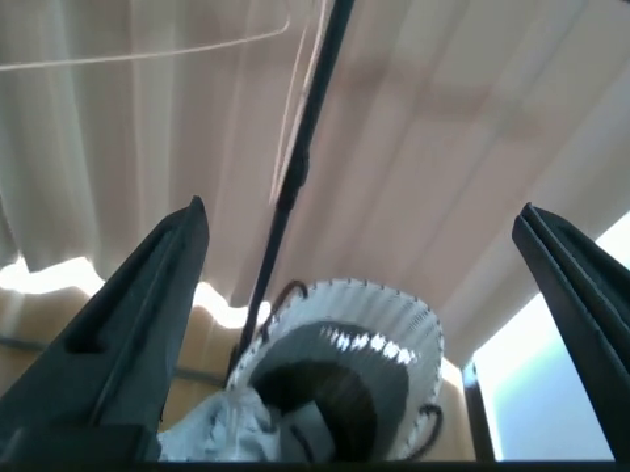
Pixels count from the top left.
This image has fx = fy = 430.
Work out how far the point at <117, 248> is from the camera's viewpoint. 41.7 inches
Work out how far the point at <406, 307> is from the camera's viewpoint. 35.7 inches
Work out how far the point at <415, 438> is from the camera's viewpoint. 26.4 inches
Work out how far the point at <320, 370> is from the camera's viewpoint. 41.0 inches
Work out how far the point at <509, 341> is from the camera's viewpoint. 43.5 inches
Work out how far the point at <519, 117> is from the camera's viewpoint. 32.5 inches
